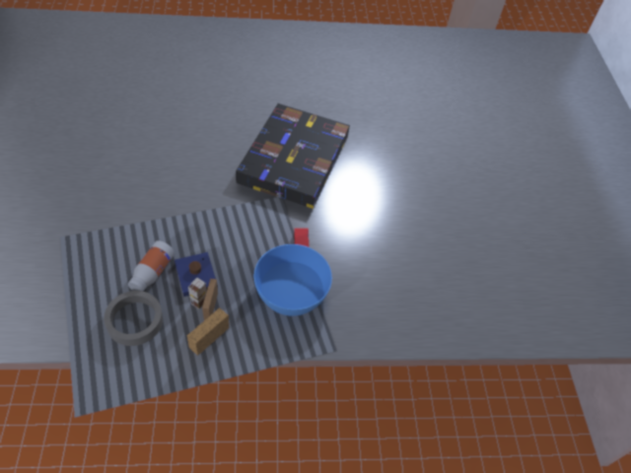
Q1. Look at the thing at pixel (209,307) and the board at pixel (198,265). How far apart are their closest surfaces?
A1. roughly 0.6 centimetres

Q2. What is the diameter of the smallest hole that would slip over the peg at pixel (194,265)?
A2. roughly 2.2 centimetres

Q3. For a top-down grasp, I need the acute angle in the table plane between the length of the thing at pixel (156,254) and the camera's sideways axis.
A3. roughly 67°

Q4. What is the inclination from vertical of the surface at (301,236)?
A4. roughly 90°

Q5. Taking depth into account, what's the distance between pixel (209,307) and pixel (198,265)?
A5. roughly 10.5 centimetres

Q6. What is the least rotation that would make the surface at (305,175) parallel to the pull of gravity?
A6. roughly 90°

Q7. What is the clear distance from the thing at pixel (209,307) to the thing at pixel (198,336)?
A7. roughly 1.0 centimetres

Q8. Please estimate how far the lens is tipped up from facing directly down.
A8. roughly 37°

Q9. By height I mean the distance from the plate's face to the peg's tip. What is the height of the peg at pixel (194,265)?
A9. roughly 1.3 centimetres

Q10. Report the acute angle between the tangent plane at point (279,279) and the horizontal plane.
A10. roughly 0°

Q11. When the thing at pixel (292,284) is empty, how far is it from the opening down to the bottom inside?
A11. roughly 4.1 centimetres

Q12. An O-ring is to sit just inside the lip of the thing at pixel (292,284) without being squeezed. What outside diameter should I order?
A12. roughly 13.8 centimetres

